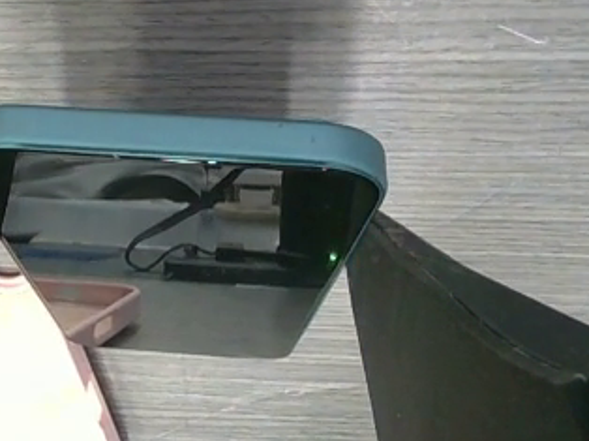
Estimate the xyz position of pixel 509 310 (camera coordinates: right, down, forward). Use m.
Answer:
(0.026, 0.011, 0.097)

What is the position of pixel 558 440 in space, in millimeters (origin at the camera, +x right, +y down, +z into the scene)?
(23, 19, 73)

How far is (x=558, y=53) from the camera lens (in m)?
0.18

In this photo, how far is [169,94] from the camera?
0.18 m

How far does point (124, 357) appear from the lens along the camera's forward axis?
25.5 cm

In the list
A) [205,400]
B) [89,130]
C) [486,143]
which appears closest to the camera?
[89,130]

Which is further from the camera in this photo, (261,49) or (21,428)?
(21,428)

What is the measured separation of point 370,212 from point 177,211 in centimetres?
3.3

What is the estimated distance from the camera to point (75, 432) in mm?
285

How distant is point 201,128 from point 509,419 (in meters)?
0.06

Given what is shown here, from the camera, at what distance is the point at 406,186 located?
20.7cm

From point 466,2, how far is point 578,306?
0.367 feet

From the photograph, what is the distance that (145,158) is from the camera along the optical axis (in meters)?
0.11

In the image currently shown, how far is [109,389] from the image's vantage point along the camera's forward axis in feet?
0.88

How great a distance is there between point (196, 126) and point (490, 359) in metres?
0.06

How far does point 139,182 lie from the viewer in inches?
4.76

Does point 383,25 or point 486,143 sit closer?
point 383,25

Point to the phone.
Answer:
[167, 228]
